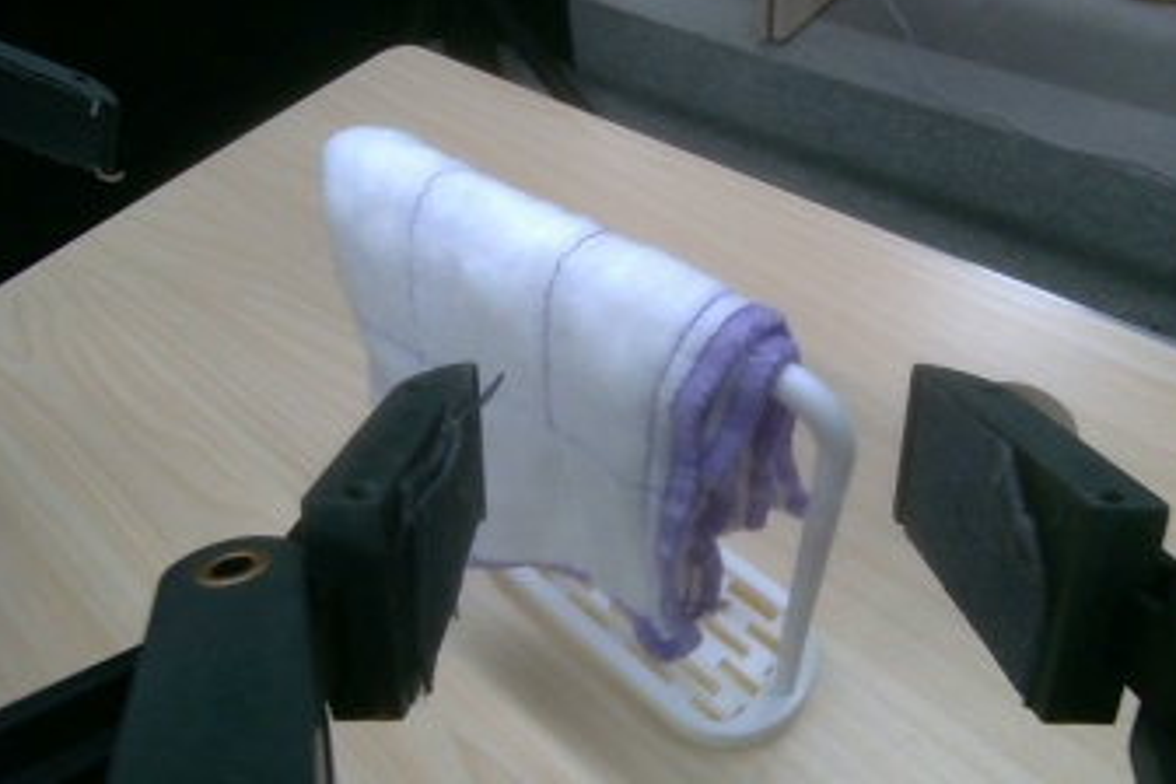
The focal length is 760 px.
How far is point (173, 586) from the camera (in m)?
0.062
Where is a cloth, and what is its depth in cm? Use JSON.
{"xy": [635, 418], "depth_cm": 15.4}
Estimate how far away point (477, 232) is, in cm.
16.8
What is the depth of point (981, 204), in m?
1.335
